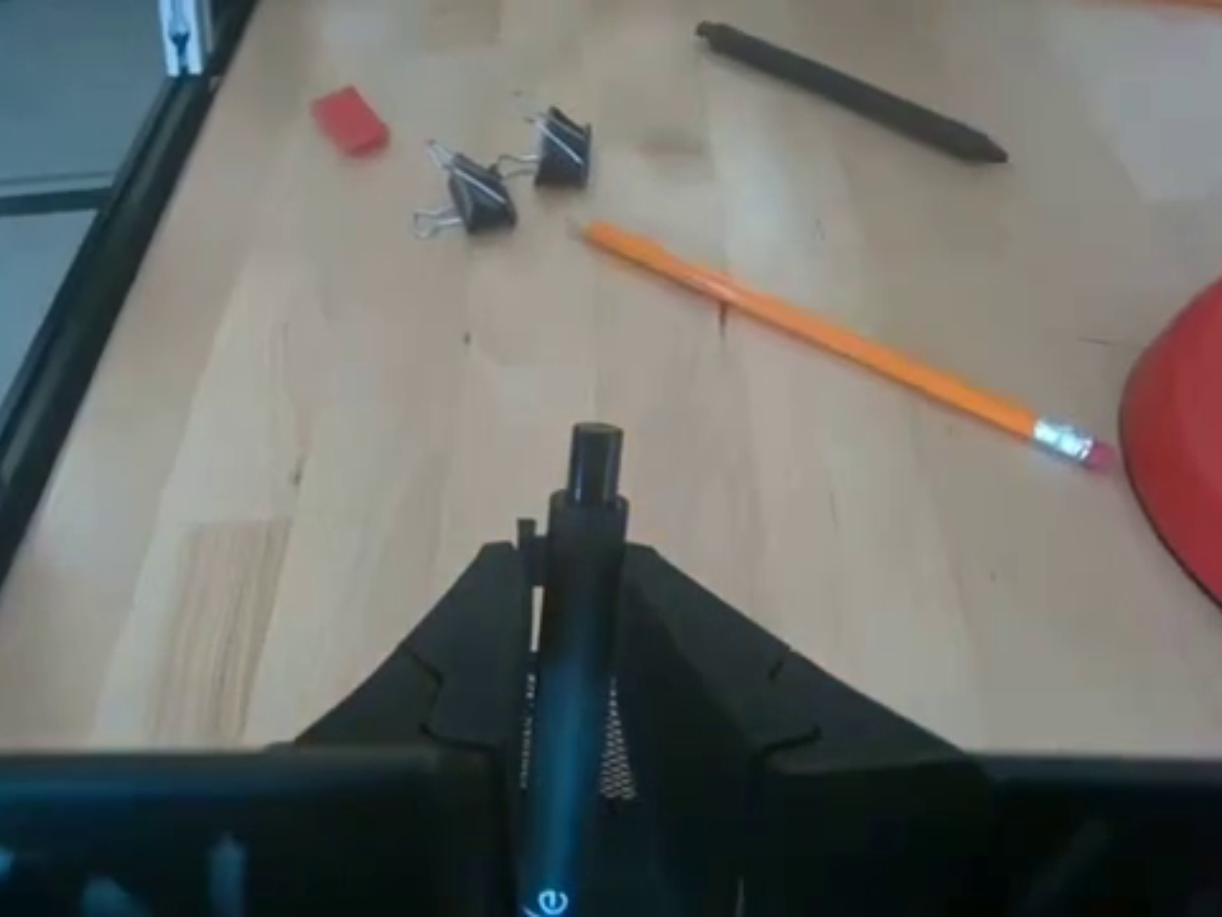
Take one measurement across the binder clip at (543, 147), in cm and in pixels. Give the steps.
True size ≈ 3.0 cm
Edges: (541, 187), (545, 113)
Size in the image = √((545 - 541)² + (187 - 113)²) = 74 px
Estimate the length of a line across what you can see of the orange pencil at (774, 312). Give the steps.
True size ≈ 18.1 cm
Edges: (585, 229), (1114, 461)
Size in the image = √((1114 - 585)² + (461 - 229)²) = 578 px
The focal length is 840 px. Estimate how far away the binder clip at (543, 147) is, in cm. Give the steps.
Depth = focal length · true size / size in the image = 840 · 3.0 / 74 = 34.1 cm
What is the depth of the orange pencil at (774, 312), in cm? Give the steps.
Depth = focal length · true size / size in the image = 840 · 18.1 / 578 = 26.3 cm
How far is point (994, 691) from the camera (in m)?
0.202
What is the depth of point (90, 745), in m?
0.225
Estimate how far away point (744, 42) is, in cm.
36.3
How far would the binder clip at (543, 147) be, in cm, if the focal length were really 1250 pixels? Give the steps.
Depth = focal length · true size / size in the image = 1250 · 3.0 / 74 = 50.7 cm
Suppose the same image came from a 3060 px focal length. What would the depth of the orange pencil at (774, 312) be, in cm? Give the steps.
Depth = focal length · true size / size in the image = 3060 · 18.1 / 578 = 95.8 cm
